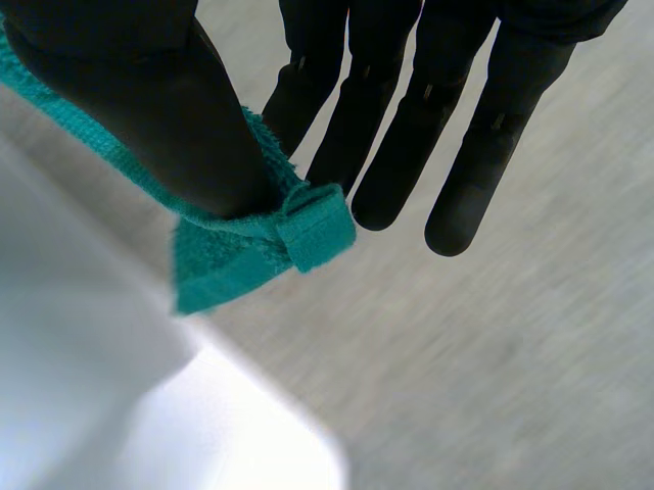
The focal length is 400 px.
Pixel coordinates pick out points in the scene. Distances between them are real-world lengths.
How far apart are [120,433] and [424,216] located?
0.41 meters

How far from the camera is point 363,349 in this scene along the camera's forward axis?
1.872 ft

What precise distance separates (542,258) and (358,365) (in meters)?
0.29

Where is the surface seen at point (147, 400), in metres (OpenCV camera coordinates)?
(-0.167, 0.151, 0.380)

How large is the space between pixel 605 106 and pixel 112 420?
0.64 meters

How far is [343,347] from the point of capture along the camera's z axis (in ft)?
1.88

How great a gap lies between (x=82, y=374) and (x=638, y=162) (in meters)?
0.67

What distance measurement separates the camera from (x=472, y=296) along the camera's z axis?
0.55m

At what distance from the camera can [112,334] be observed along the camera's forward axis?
0.42 meters

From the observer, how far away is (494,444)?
578 mm

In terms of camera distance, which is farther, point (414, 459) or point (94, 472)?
point (414, 459)

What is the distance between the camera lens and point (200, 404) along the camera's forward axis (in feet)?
1.42

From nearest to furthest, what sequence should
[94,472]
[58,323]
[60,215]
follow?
[94,472] → [58,323] → [60,215]

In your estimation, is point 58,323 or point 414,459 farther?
point 414,459

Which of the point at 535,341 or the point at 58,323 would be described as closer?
the point at 58,323

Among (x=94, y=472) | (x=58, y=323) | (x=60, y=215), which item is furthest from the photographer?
(x=60, y=215)

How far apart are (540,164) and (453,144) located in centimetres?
11.4

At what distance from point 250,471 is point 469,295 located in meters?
0.35

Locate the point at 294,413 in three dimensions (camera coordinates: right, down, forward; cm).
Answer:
(-4.0, 23.9, 55.5)

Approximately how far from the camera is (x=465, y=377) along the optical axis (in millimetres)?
566

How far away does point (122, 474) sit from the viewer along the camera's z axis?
0.994 ft

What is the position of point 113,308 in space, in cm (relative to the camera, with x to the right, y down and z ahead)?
(-23.6, 7.6, 45.1)

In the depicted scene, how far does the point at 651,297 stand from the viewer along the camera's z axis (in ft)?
1.75
